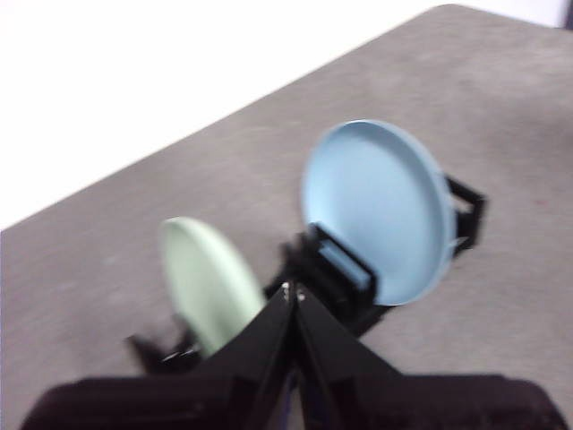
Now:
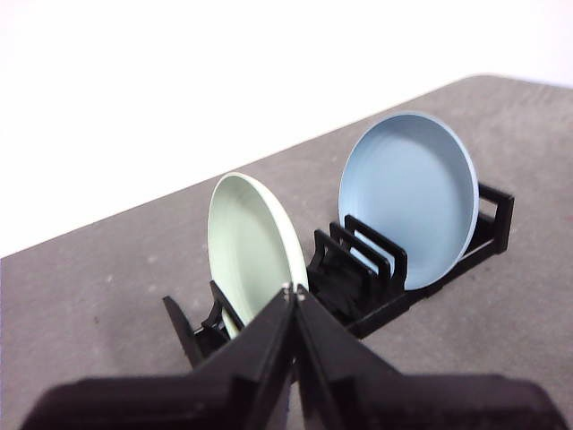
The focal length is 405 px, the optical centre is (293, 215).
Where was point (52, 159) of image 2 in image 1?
out of view
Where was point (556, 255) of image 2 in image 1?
[526, 249]
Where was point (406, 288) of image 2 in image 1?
[379, 303]
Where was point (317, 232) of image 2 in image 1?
[282, 245]
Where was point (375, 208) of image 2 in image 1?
[345, 209]
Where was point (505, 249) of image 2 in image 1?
[478, 244]
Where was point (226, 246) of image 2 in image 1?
[188, 273]
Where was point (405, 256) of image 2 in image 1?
[379, 279]
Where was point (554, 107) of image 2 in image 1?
[527, 53]
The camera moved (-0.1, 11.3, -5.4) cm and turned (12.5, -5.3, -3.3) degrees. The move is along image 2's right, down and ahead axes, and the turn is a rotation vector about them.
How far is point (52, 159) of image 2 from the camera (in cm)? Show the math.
In image 1: out of view, so can't triangulate
Depth ≈ 68.4 cm
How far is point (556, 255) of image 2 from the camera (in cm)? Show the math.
In image 1: (526, 249)
Lens distortion: small
Without the rotation = (526, 249) rotated by (-12.5, 5.3, 3.3) degrees = (587, 363)
Disparity in y = 363 - 255 = 108 px
Pixels from centre = 363 - 215 = 148 px
Depth = (focal length × move down - pixels from centre × move ahead) / disparity = (405 × 11.3 - 148 × (-5.4)) / 108 = (4576.5 - (-799.2)) / 108 = 5375.7 / 108 = 49.8 cm
